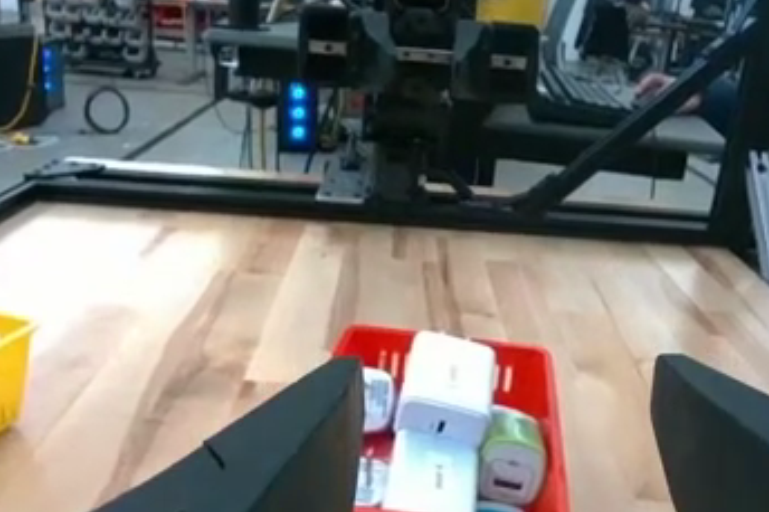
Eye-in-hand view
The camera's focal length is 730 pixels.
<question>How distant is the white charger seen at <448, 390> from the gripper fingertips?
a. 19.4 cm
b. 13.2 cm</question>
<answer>a.</answer>
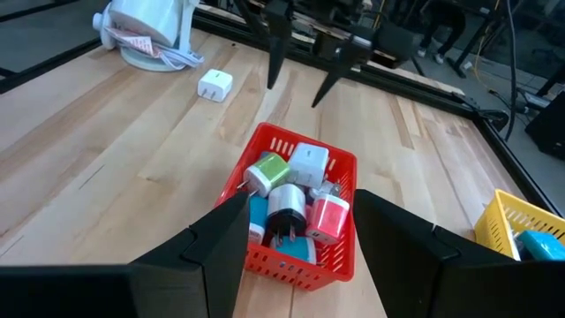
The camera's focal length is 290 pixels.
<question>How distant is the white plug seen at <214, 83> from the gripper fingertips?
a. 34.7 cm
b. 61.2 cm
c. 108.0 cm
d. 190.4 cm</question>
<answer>a.</answer>
